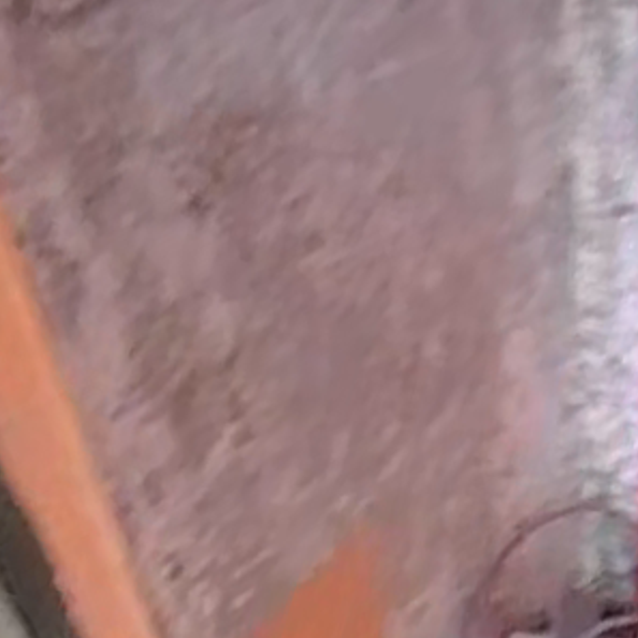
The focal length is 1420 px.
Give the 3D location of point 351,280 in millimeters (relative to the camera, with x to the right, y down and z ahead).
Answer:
(25, -29, 1085)

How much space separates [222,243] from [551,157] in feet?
1.234

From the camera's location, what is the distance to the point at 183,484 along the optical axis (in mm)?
997

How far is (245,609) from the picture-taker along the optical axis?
112.0cm

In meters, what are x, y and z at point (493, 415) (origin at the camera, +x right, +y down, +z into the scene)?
(0.163, 0.090, 1.328)

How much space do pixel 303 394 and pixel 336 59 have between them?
265mm

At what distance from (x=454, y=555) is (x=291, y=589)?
23.1 cm

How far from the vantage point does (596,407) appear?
1.436 meters

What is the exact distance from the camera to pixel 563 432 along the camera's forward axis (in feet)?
4.749

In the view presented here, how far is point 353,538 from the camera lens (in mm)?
1223

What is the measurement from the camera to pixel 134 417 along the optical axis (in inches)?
36.95

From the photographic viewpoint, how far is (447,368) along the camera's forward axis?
123.2 centimetres

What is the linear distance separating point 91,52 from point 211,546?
0.407m

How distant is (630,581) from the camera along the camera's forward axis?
5.059ft

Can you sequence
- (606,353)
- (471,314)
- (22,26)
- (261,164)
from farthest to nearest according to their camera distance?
(606,353)
(471,314)
(261,164)
(22,26)

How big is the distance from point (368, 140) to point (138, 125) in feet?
0.715

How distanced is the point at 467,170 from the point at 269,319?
0.711 ft

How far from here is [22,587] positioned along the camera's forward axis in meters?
1.196

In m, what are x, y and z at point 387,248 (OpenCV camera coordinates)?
(0.053, -0.054, 1.101)

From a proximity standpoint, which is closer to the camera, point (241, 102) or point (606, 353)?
point (241, 102)

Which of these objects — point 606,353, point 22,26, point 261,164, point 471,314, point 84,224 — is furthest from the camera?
point 606,353

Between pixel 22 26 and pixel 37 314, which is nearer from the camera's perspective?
pixel 22 26
